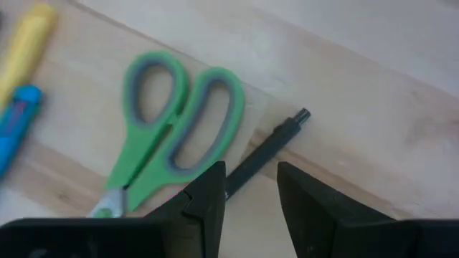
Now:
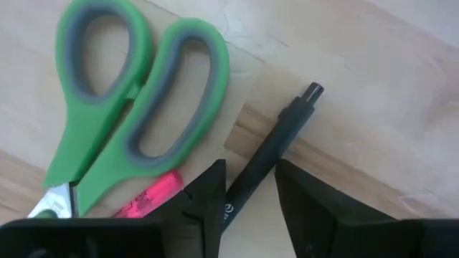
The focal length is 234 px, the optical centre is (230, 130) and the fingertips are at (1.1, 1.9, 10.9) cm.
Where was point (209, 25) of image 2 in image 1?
[229, 71]
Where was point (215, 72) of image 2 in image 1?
[233, 103]
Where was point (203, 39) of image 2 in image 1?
[224, 81]
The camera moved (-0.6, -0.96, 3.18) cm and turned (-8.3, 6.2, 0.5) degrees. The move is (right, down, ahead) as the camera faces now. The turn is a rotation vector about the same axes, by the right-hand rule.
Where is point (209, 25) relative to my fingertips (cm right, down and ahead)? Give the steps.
In image 1: (229, 71)
Lens distortion: small
With the camera's turn undone = (229, 71) rotated by (8.3, -6.2, -0.5) degrees = (202, 33)
Parallax in y = 33 − 25 = 8 px, too small to triangulate
Depth ≈ 9.0 cm
Right of the camera = (x − centre x) × depth ÷ focal length = (209 − 230) × 9.0 ÷ 234 = -0.8 cm
Down from the camera = (y − centre y) × depth ÷ focal length = (25 − 130) × 9.0 ÷ 234 = -4.0 cm
Offset = (right, down, depth) − fingertips = (-0.8, -4.0, 9.0) − (1.1, 1.9, 10.9) = (-1.9, -5.9, -1.9) cm
Would closing now pinch that exact spot? no
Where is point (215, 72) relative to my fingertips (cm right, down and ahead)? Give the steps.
In image 1: (233, 103)
Lens distortion: small
With the camera's turn undone = (233, 103) rotated by (8.3, -6.2, -0.5) degrees = (207, 68)
Parallax in x = 207 − 215 = -8 px, too small to triangulate
Depth ≈ 9.2 cm
Right of the camera = (x − centre x) × depth ÷ focal length = (215 − 230) × 9.2 ÷ 234 = -0.6 cm
Down from the camera = (y − centre y) × depth ÷ focal length = (72 − 130) × 9.2 ÷ 234 = -2.3 cm
Offset = (right, down, depth) − fingertips = (-0.6, -2.3, 9.2) − (1.1, 1.9, 10.9) = (-1.7, -4.2, -1.7) cm
Would closing now pinch that exact spot? no
